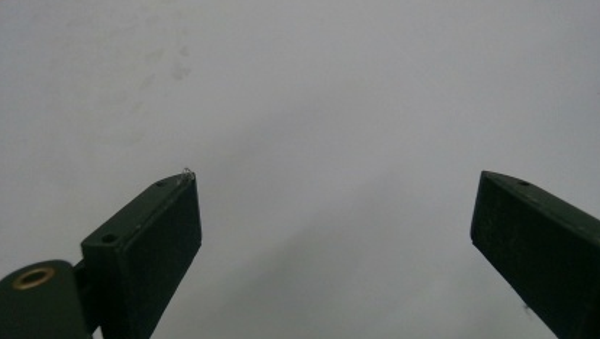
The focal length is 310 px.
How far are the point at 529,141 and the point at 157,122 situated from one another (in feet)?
0.673

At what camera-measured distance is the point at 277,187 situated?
0.518 ft

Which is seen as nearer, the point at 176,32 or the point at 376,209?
the point at 376,209

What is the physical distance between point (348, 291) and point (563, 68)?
0.185m

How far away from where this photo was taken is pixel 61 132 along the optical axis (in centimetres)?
18.6

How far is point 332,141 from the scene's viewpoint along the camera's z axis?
0.170 meters

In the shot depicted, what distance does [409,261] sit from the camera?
133mm

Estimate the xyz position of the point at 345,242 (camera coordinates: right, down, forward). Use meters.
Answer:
(0.020, 0.033, 0.140)

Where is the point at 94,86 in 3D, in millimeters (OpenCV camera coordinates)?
(-135, -55, 205)

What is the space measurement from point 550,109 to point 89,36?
31.0 centimetres

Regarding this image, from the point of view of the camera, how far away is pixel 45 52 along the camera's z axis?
0.745 feet

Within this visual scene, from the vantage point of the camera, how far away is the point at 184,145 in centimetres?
17.5

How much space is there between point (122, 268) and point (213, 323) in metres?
0.080

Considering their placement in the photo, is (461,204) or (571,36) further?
(571,36)

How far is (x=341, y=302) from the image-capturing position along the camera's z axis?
12.8cm

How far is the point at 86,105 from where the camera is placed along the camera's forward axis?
0.197 meters

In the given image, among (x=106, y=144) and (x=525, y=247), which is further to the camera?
(x=106, y=144)

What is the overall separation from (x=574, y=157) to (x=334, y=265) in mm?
131

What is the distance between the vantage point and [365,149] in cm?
16.5

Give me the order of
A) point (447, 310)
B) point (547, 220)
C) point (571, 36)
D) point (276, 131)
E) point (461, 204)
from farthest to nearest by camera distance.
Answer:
point (571, 36) > point (276, 131) > point (461, 204) > point (447, 310) > point (547, 220)

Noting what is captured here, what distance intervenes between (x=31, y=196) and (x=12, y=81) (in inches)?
4.06

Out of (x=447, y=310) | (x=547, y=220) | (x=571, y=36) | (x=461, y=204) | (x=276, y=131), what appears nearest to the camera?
(x=547, y=220)

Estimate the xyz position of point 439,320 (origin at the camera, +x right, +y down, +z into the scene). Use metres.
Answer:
(0.054, 0.058, 0.120)
